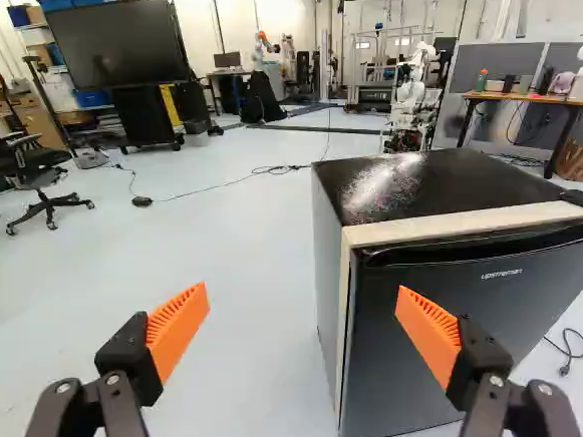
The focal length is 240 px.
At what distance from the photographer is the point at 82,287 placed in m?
1.45

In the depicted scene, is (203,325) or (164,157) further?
(164,157)

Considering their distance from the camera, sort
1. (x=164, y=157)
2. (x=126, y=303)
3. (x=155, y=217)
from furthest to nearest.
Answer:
1. (x=164, y=157)
2. (x=155, y=217)
3. (x=126, y=303)

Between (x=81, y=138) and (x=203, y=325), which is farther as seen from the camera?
(x=81, y=138)

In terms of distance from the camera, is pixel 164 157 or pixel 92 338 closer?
pixel 92 338

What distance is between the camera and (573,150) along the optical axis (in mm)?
2127

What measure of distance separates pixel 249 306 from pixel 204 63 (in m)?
6.58

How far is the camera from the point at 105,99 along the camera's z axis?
4.18 m

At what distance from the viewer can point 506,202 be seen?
16.20 inches

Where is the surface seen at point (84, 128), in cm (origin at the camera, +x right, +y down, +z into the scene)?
(-370.2, -160.0, 455.3)

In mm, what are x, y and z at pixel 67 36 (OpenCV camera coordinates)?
(-2694, -2192, 3054)

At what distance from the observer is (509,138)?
105.29 inches

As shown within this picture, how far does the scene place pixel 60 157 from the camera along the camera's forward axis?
6.604 ft

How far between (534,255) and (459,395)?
0.38m

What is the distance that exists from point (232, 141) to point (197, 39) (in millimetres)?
3283

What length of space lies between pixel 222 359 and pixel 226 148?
3.43 m

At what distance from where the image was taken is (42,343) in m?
1.12

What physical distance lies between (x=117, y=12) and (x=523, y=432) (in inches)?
173.93

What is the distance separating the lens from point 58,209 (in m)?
2.42

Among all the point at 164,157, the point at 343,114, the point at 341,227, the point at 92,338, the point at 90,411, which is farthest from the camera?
the point at 343,114

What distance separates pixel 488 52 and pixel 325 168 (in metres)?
3.12

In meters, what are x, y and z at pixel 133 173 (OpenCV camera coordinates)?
(-1.985, -0.555, 3.173)

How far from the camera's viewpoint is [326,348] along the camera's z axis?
82.9cm
